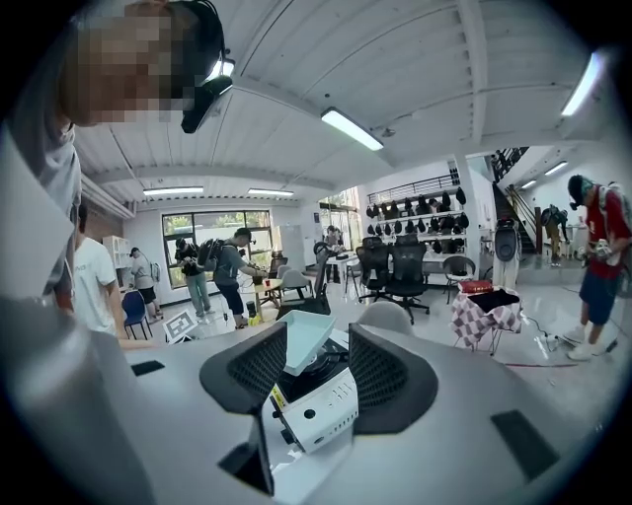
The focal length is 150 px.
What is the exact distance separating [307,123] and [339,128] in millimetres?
612

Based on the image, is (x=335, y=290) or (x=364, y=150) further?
(x=335, y=290)

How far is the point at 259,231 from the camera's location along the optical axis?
5255mm

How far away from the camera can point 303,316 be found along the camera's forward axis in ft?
1.487

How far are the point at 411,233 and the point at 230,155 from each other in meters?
3.650

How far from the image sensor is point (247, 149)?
2.129 metres

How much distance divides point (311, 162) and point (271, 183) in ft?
4.532

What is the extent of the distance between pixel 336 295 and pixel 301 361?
10.158ft

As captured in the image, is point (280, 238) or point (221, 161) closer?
point (221, 161)

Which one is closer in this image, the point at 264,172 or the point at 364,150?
the point at 364,150

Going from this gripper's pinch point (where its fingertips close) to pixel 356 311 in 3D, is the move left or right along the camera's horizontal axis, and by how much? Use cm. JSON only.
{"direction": "right", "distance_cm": 69.7}

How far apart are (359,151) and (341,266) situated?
2.390 m

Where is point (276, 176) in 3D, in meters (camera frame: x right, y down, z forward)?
(-0.962, -1.835, 3.284)

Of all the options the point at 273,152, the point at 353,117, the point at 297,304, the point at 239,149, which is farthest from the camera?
the point at 273,152

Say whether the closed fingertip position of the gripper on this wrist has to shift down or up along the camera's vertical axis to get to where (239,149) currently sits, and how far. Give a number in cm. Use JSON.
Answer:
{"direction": "up", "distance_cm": 180.4}

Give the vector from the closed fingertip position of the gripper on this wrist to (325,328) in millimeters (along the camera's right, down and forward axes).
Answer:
(34, 172, 307)

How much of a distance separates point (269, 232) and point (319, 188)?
2.540 meters

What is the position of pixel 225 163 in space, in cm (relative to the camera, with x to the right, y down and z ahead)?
(-173.1, -171.3, 235.3)

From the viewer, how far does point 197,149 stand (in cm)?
172.7

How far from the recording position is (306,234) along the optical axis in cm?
598.2

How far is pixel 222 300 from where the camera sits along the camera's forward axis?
3.572 meters

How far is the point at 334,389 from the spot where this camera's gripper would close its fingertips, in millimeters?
306

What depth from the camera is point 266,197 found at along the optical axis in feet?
16.231

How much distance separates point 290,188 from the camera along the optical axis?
169.06 inches

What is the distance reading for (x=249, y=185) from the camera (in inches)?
144.72

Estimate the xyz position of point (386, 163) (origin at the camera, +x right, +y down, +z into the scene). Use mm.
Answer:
(1570, -2003, 2873)

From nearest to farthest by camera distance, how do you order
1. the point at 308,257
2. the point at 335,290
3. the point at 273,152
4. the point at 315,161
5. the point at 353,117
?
the point at 353,117 < the point at 273,152 < the point at 315,161 < the point at 335,290 < the point at 308,257
